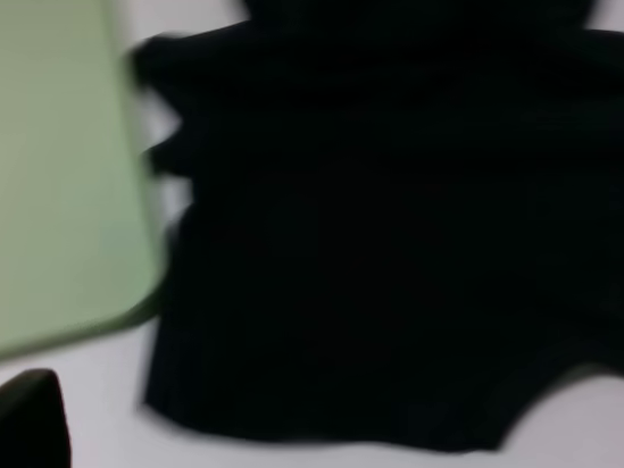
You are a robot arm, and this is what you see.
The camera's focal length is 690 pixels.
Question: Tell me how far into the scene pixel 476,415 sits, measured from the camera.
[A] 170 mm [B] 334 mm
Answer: [B] 334 mm

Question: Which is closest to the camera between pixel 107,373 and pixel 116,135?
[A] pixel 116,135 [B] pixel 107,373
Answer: [B] pixel 107,373

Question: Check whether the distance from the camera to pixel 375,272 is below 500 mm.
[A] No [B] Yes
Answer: [B] Yes

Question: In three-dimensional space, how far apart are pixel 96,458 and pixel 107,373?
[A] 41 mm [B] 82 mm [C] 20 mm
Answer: [A] 41 mm

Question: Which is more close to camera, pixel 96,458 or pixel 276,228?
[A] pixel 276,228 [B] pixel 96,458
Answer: [B] pixel 96,458

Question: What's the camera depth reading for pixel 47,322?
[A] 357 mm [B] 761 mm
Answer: [A] 357 mm

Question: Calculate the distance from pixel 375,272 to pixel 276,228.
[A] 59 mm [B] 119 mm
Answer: [A] 59 mm

